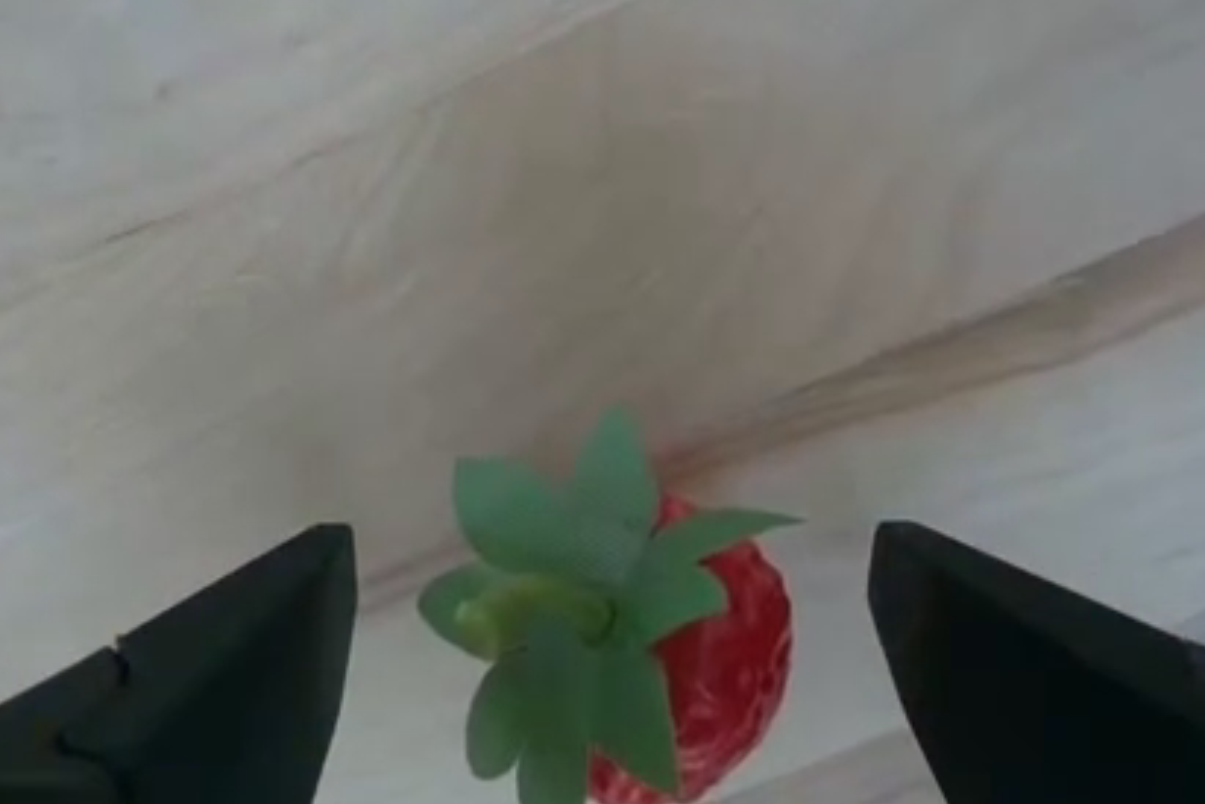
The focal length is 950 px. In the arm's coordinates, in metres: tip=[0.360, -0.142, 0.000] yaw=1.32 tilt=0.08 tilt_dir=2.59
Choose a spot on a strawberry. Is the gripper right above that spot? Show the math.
Strawberry: pixel (652, 655)
Spot straight below the gripper: (623, 573)
Gap right in the picture ~ 0.002 m
Gap up in the picture ~ -0.003 m
Picture right, in the arm's axes = (cos(yaw), sin(yaw)) = (cos(1.32), sin(1.32)) = (0.248, 0.969)
Picture up, in the arm's axes = (-sin(yaw), cos(yaw)) = (-0.969, 0.248)
Move = gap right * picture right + gap up * picture up = 0.002 * (0.248, 0.969) + (-0.003) * (-0.969, 0.248) = (0.003, 0.001) m
Goal = tip + move = (0.360, -0.142) + (0.003, 0.001) = (0.363, -0.141) m
Distance to move = sqrt(0.003**2 + 0.001**2) = 0.003 m
Lined up (within 0.02 m)? 0.003 < 0.02, so yes
